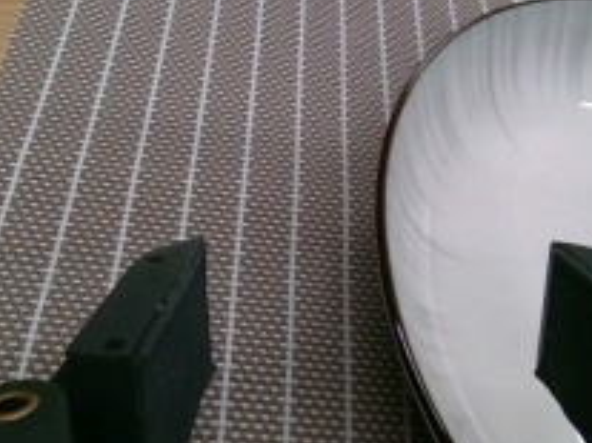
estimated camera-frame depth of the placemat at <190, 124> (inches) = 6.3
